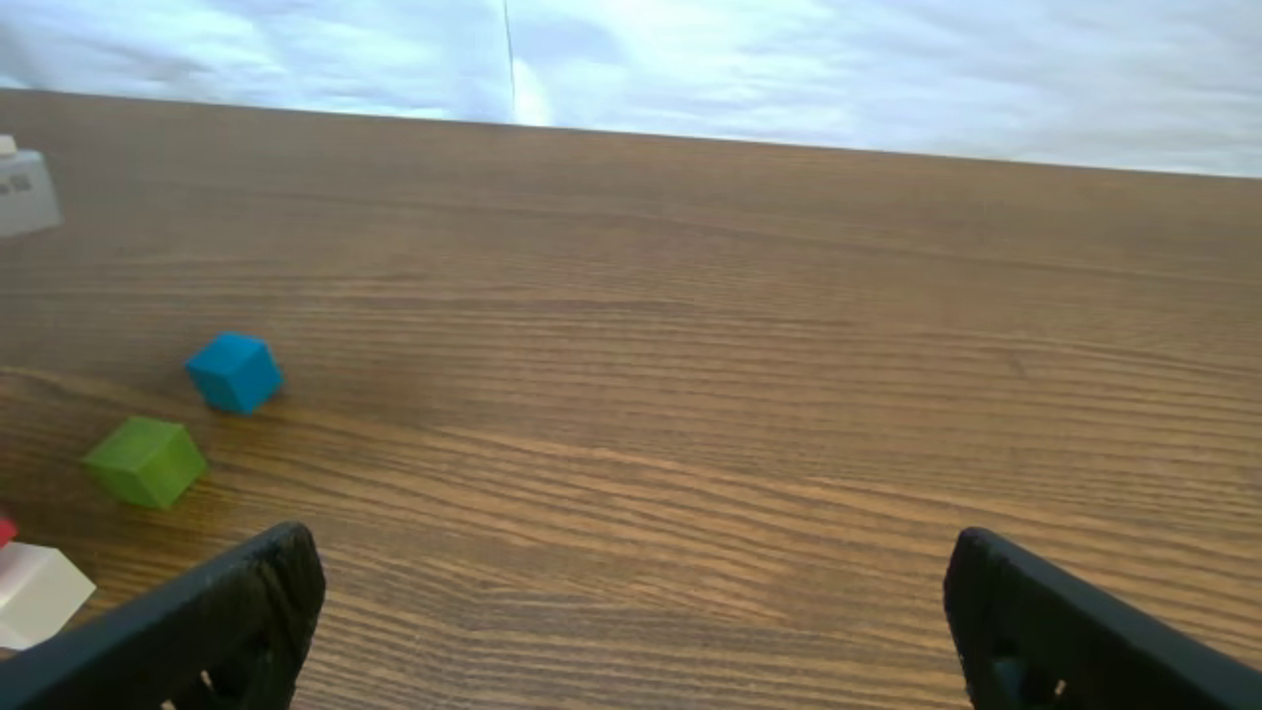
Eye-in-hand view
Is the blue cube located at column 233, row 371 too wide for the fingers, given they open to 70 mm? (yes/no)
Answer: no
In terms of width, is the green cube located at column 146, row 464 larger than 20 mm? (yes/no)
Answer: yes
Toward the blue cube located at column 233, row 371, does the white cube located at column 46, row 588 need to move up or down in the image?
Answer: up
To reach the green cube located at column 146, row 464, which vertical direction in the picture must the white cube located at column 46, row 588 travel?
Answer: up
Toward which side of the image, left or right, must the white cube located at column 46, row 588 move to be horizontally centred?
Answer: right
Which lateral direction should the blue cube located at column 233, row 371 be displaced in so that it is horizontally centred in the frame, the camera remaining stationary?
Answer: right
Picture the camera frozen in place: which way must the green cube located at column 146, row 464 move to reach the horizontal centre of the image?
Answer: right
